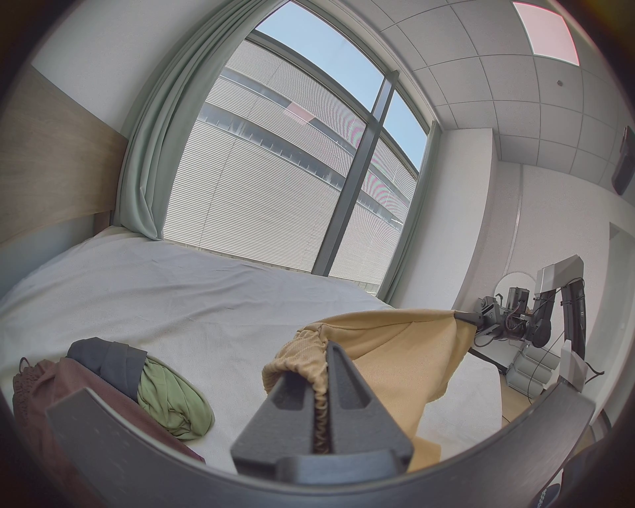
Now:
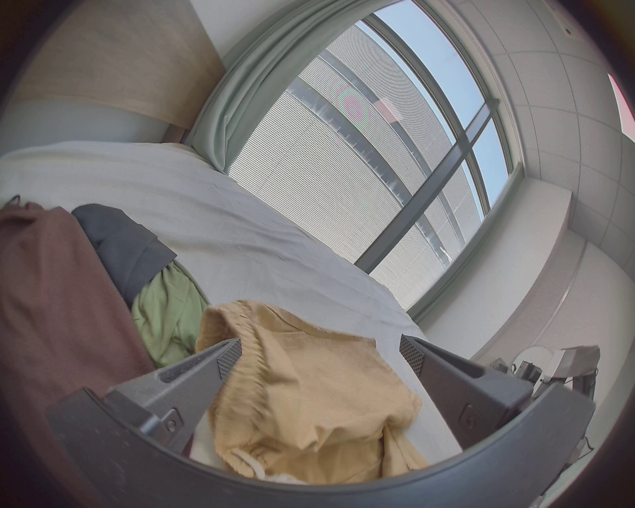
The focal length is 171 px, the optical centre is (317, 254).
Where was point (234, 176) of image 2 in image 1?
[170, 234]
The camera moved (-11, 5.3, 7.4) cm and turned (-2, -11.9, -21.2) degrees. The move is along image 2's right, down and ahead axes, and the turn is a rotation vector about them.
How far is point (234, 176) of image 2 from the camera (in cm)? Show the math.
Match in image 1: (170, 234)
Lens distortion: too large to triangulate
Estimated depth ≈ 93.0 cm
